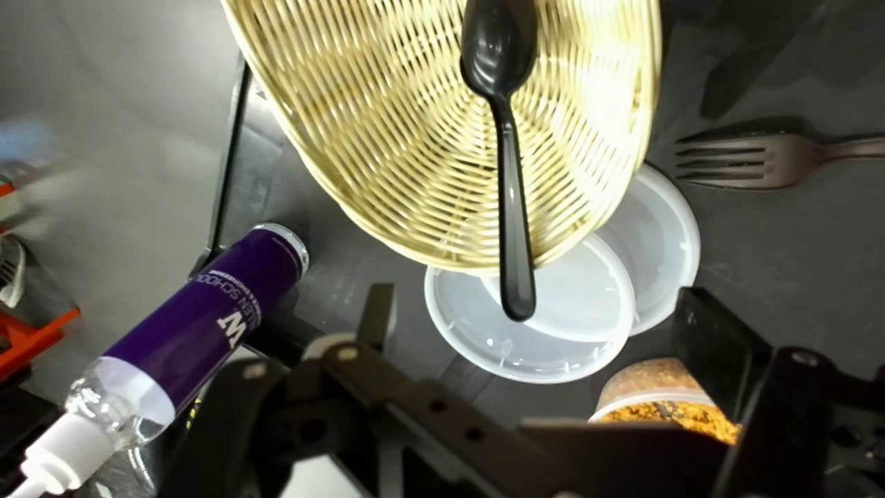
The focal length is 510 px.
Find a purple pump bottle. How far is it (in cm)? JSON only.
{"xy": [215, 310], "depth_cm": 28.0}
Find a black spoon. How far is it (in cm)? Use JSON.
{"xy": [508, 159], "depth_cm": 21.7}
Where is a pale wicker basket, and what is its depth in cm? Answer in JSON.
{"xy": [414, 138], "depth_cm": 26.5}
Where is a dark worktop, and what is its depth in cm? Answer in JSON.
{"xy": [809, 255], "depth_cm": 24.5}
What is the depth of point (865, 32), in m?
0.195
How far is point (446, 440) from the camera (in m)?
0.081
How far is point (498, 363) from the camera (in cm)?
32.7
